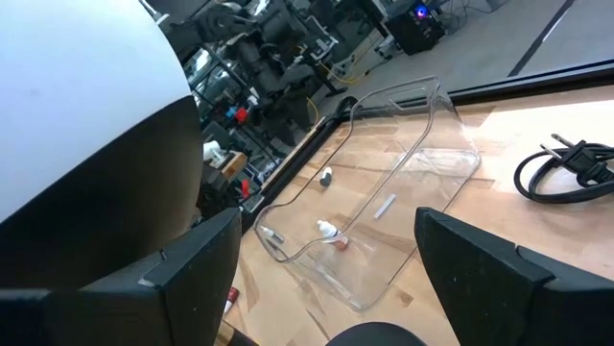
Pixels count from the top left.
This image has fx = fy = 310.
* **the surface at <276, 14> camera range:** 0.54 m
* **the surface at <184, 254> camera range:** 0.07 m
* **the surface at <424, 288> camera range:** 0.29 m
